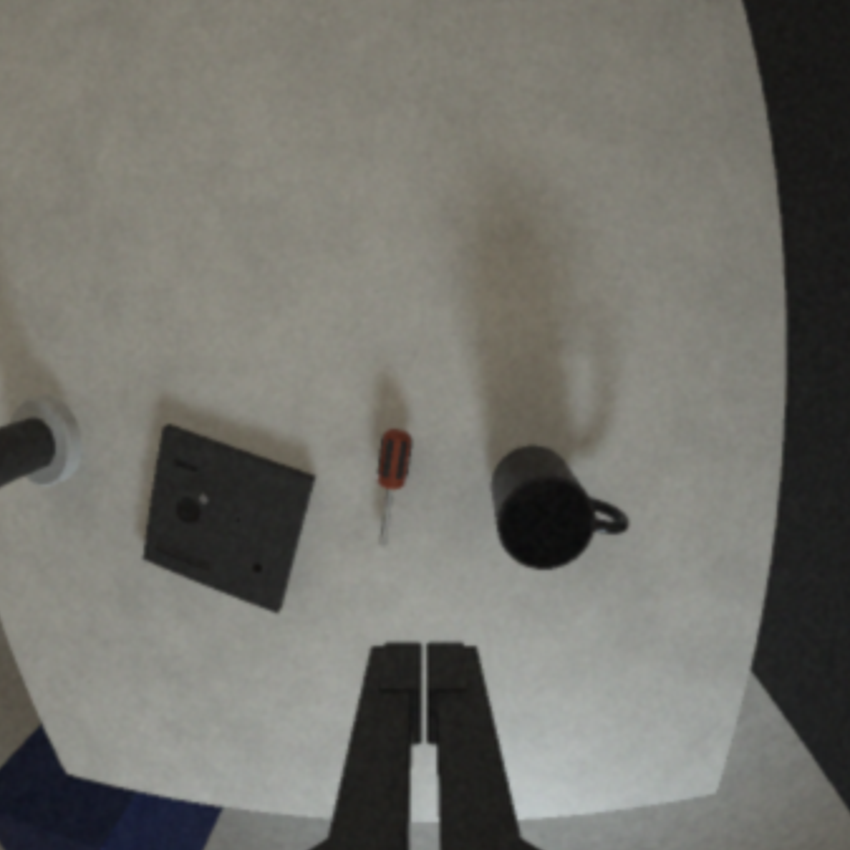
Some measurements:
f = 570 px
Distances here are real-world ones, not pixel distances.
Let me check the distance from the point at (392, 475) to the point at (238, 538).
15.3 cm

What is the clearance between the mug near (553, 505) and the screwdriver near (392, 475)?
6.8 cm

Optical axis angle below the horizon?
79 deg

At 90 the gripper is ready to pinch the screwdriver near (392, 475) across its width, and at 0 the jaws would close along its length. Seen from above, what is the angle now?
82 deg

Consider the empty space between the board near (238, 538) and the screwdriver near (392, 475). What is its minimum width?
5.4 cm

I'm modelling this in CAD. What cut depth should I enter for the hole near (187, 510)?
1.0 cm

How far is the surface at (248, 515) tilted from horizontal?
0 deg

